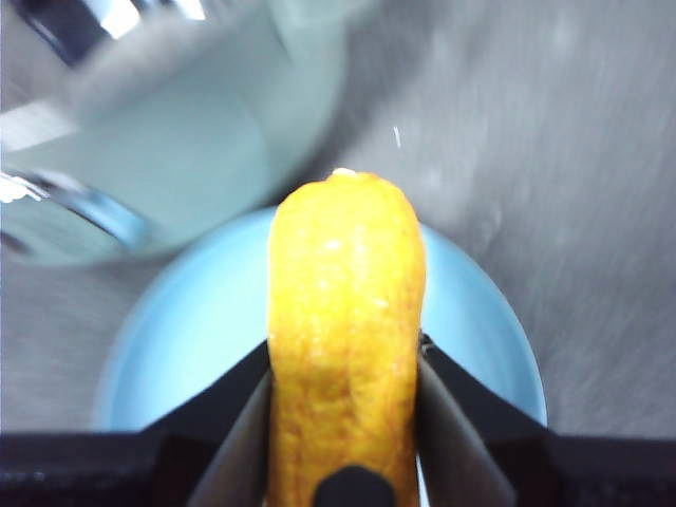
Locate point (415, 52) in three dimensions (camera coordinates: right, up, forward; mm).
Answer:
(44, 127, 302)

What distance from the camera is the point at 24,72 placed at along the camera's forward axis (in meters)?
0.262

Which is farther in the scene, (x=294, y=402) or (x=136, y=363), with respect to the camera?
(x=136, y=363)

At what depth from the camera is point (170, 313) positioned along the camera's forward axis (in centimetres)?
24.8

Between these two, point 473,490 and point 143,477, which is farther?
point 473,490

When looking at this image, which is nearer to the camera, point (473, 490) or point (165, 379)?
point (473, 490)

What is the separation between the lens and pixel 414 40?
306 millimetres

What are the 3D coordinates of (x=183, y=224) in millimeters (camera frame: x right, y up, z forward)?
(-76, 13, 223)

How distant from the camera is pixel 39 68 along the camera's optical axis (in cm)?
27.0

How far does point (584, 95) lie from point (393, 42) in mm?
120

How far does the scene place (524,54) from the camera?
29.2 cm

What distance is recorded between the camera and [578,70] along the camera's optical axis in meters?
0.284

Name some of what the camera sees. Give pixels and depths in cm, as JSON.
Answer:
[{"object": "plate", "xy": [160, 350], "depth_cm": 24.5}, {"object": "corn", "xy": [343, 338], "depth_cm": 9.4}]

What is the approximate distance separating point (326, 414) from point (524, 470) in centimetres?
3.9

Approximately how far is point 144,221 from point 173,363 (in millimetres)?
81

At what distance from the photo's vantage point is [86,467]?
53mm

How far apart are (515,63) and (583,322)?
0.523 ft

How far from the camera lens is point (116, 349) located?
26.2 centimetres
